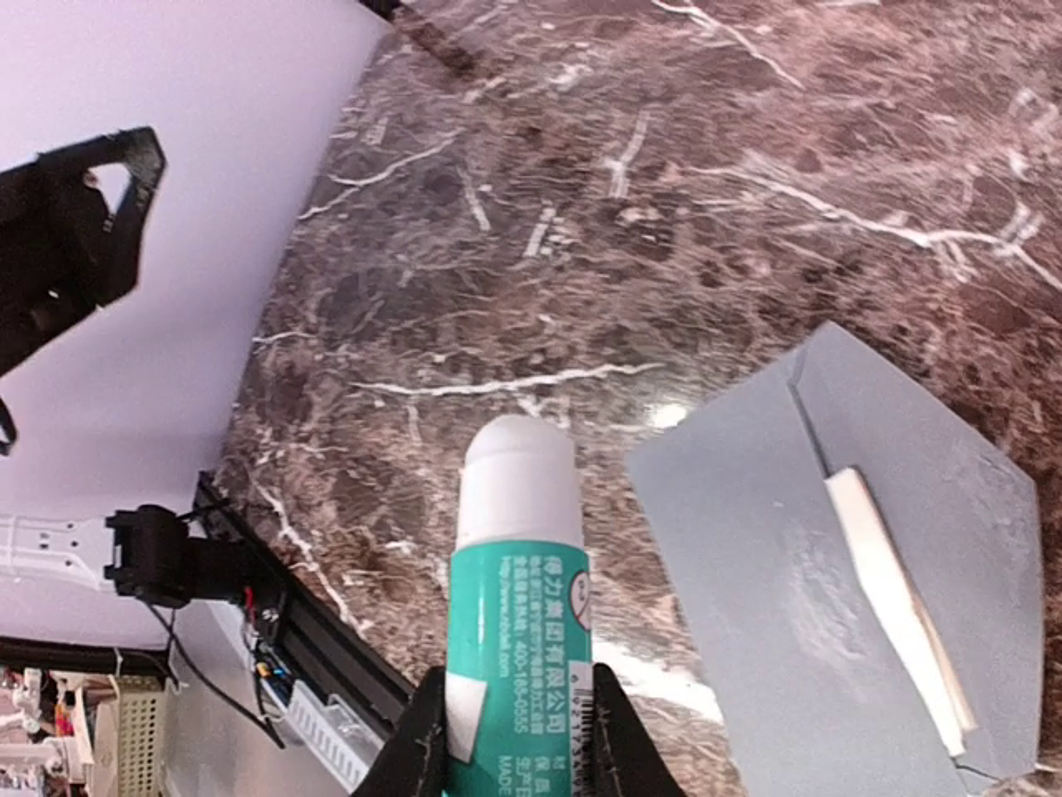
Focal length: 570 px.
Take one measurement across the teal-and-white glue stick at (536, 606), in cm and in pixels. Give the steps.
True size ~ 2.1 cm
Opposite edges: (450, 606), (589, 606)
Apparent size = 589 - 450 = 139 px
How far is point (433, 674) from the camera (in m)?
0.08
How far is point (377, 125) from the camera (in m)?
0.58
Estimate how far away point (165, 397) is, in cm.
61.9
